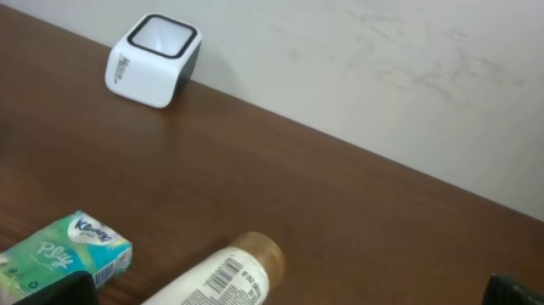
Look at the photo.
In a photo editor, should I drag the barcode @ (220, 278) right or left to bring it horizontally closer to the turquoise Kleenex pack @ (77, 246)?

left

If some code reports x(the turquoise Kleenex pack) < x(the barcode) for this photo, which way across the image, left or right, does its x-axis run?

right

